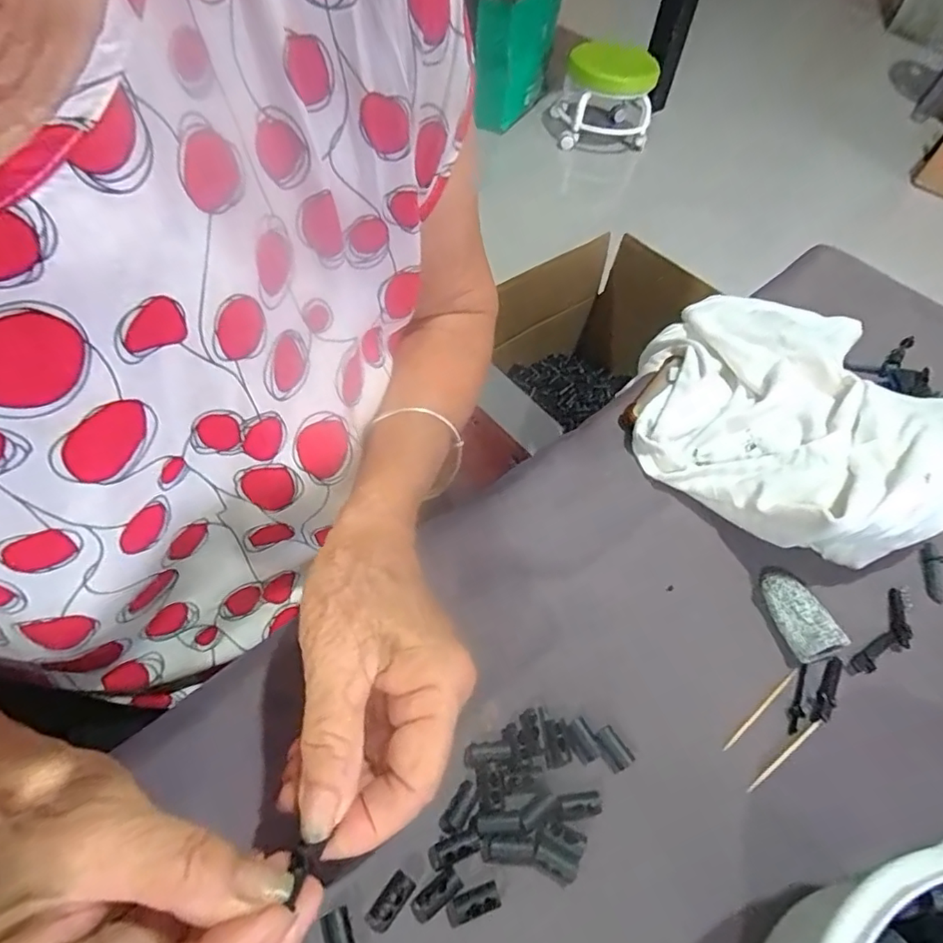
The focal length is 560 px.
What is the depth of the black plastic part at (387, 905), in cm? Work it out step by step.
Edges: (408, 876), (371, 930)
True size ≈ 2.6 cm
Size in pixels = √((408 − 371)² + (930 − 876)²) = 65 px
Depth = focal length × true size ÷ size in pixels = 560 × 2.6 ÷ 65 = 22.4 cm
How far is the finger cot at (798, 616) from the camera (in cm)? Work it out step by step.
Edges: (768, 570), (827, 658)
True size ≈ 5.6 cm
Size in pixels = √((827 − 768)² + (658 − 570)²) = 106 px
Depth = focal length × true size ÷ size in pixels = 560 × 5.6 ÷ 106 = 29.6 cm
